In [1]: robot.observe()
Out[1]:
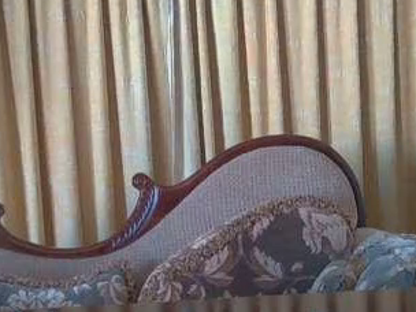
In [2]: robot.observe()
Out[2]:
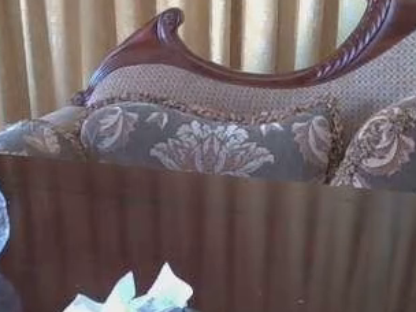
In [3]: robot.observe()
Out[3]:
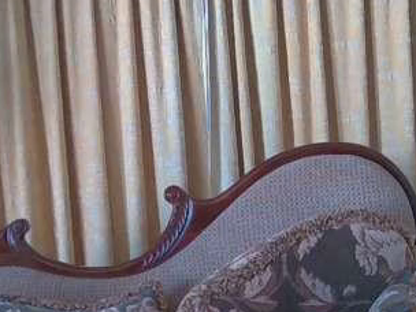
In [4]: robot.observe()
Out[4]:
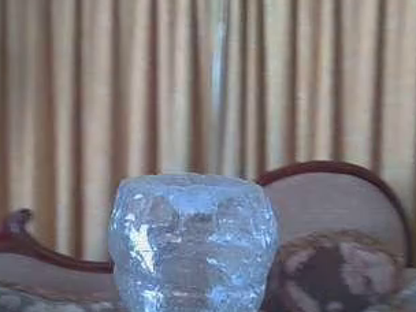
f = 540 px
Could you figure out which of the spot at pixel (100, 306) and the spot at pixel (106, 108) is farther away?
spot at pixel (106, 108)

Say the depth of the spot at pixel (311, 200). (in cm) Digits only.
184

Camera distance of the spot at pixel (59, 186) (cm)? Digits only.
243

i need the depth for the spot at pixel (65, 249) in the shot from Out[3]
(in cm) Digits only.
235

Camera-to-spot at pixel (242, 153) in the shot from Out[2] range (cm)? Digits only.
139

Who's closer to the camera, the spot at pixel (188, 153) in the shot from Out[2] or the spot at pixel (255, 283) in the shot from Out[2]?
spot at pixel (255, 283) in the shot from Out[2]

